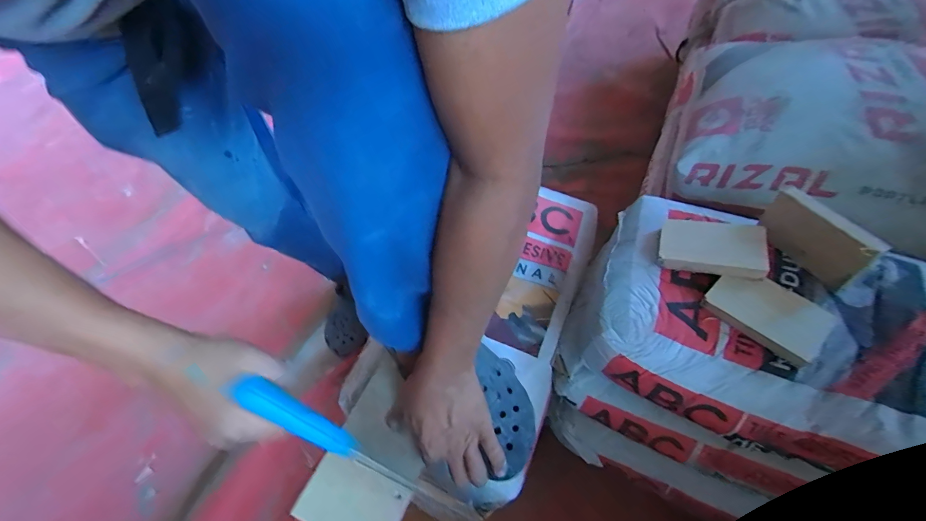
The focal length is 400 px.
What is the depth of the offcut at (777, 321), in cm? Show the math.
Edges: (716, 281), (823, 344)
True size ≈ 14.4 cm
Apparent size = √((823 - 716)² + (344 - 281)²) = 124 px
Depth = focal length · true size / apparent size = 400 · 14.4 / 124 = 46.5 cm
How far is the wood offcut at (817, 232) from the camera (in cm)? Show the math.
Edges: (775, 196), (865, 267)
True size ≈ 13.7 cm
Apparent size = √((865 - 775)² + (267 - 196)²) = 115 px
Depth = focal length · true size / apparent size = 400 · 13.7 / 115 = 47.7 cm
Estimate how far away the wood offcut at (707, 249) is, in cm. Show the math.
Edges: (658, 245), (768, 253)
True size ≈ 14.1 cm
Apparent size = √((768 - 658)² + (253 - 245)²) = 110 px
Depth = focal length · true size / apparent size = 400 · 14.1 / 110 = 51.3 cm
